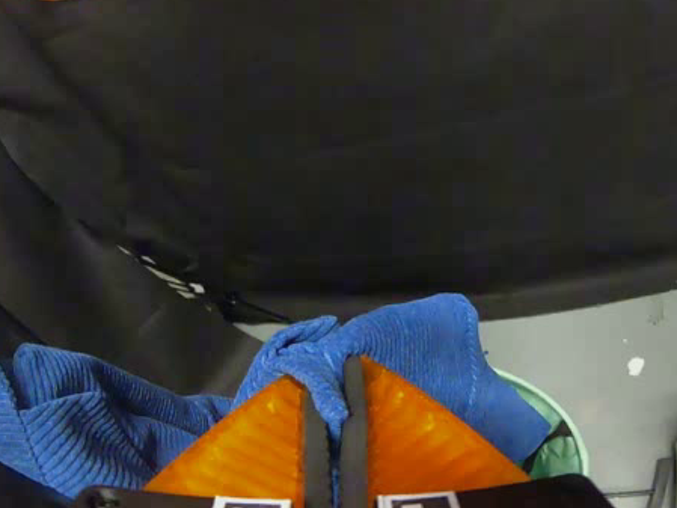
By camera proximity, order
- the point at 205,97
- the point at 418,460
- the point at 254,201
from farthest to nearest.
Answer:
1. the point at 254,201
2. the point at 205,97
3. the point at 418,460

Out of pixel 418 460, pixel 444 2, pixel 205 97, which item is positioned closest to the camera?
pixel 418 460

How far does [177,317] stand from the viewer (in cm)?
112.4

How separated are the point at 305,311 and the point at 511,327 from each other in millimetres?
528

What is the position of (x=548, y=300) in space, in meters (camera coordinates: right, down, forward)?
(0.518, 0.152, 1.135)

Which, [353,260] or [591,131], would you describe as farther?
[353,260]

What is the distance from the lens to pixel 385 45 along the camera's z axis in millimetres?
668

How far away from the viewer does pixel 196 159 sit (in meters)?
0.87

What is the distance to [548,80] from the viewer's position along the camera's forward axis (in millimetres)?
694

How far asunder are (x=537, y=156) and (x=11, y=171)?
998mm

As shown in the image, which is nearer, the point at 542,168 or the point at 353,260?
the point at 542,168

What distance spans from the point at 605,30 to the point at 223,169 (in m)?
0.74

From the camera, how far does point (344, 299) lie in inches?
47.28

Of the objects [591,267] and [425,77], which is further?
[591,267]

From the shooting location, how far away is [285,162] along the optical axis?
86.4 centimetres

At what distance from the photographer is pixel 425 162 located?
846 mm

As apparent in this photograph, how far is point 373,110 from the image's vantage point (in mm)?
766

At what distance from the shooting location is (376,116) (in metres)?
0.78

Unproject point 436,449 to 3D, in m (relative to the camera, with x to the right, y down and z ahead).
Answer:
(0.023, 0.053, 0.104)

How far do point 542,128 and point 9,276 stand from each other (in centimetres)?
109.7

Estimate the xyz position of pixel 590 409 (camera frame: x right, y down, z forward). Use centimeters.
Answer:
(55.7, 42.7, 94.7)

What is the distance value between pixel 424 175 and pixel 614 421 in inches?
29.93

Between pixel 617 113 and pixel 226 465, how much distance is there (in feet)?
2.88
